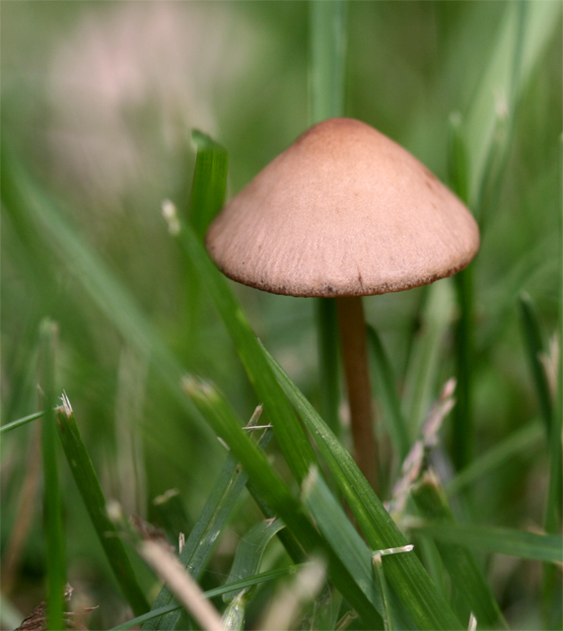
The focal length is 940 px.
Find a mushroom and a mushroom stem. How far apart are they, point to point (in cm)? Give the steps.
Mushroom: at (345, 237), depth: about 7.8 cm
Mushroom stem: at (358, 383), depth: about 8.9 cm
Difference in the image plane: about 1.3 cm
Depth difference = 8.9 - 7.8 = 1.1 cm
Distance = sqrt(difference in the image plane^2 + depth difference^2) = sqrt(1.3^2 + 1.1^2) = 1.7 cm
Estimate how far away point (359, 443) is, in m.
0.091
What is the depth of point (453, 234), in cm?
8.2
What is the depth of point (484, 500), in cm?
10.7
